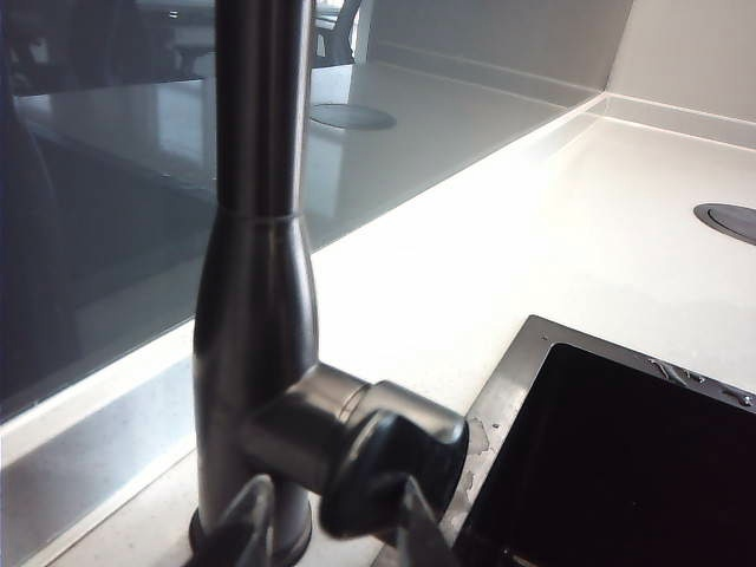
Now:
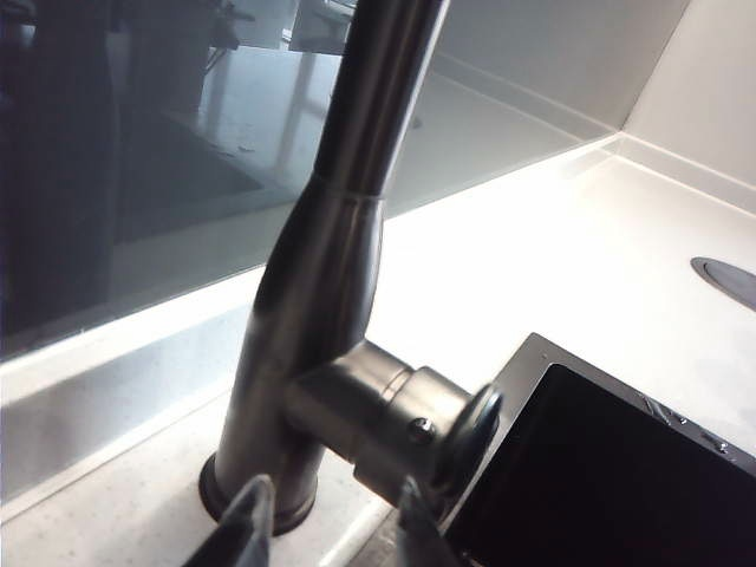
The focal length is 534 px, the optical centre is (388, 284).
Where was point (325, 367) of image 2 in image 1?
[278, 400]
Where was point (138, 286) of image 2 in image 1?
[93, 346]
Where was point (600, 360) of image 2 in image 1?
[607, 331]
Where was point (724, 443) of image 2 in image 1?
[748, 395]
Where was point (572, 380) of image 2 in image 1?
[578, 357]
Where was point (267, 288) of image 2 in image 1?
[201, 329]
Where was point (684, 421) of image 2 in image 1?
[702, 379]
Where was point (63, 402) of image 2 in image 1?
[27, 479]
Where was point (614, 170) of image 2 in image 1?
[604, 132]
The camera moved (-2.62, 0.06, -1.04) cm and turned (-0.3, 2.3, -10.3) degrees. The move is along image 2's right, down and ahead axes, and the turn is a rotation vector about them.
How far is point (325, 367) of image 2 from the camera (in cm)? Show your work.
In image 1: (278, 400)
Lens distortion: small
Without the rotation = (278, 400) rotated by (0.3, -2.3, 10.3) degrees = (237, 375)
Parallax in x = 237 - 325 = -88 px
Pixels from centre = 237 - 388 = -151 px
Depth = (focal length * move right - pixels from centre * move ahead) / parallax = (534 * (-2.62) - (-151) * (-1.04)) / (-88) = (-1399.08 - 157.04) / (-88) = -1556.12 / (-88) = 17.7 cm
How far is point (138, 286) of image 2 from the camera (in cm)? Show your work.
In image 1: (93, 346)
Lens distortion: small
Without the rotation = (93, 346) rotated by (0.3, -2.3, 10.3) degrees = (58, 288)
Parallax in x = 58 - 138 = -80 px
Pixels from centre = 58 - 388 = -330 px
Depth = (focal length * move right - pixels from centre * move ahead) / parallax = (534 * (-2.62) - (-330) * (-1.04)) / (-80) = (-1399.08 - 343.2) / (-80) = -1742.28 / (-80) = 21.8 cm
